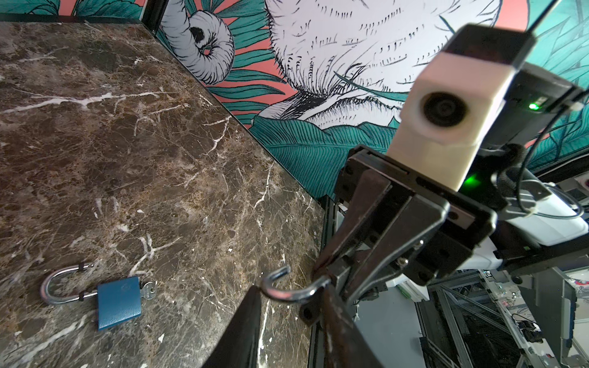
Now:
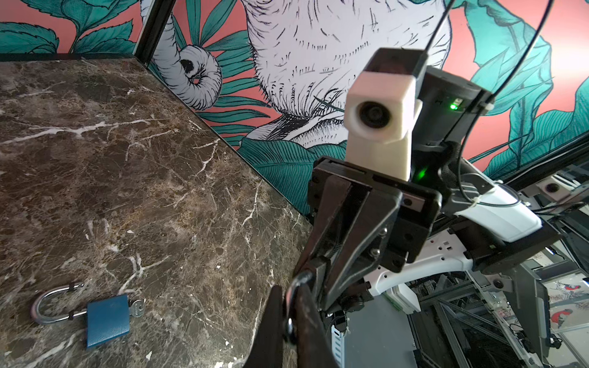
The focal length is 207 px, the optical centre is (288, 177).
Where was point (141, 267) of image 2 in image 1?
[152, 248]
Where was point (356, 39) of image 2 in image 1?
[387, 5]
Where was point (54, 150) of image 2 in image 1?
[58, 122]
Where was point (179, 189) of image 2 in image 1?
[190, 168]
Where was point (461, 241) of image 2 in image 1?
[492, 240]
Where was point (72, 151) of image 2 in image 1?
[78, 123]
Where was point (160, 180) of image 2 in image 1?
[170, 158]
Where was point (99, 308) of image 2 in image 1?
[110, 290]
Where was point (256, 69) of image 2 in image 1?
[271, 39]
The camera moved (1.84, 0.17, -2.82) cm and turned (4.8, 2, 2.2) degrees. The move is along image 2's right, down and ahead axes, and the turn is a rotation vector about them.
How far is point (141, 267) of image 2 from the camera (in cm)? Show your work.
Same point in image 1: (152, 248)
Lens distortion: small
Without the rotation = (152, 248) rotated by (-4.8, -2, -2.2) degrees = (140, 276)
Parallax in y = 276 - 267 = 9 px, too small to triangulate
Depth by eye ~ 31.2 cm
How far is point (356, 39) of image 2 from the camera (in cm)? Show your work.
Same point in image 1: (387, 5)
Lens distortion: small, but non-square pixels can throw off triangulation
Depth by eye ~ 52.0 cm
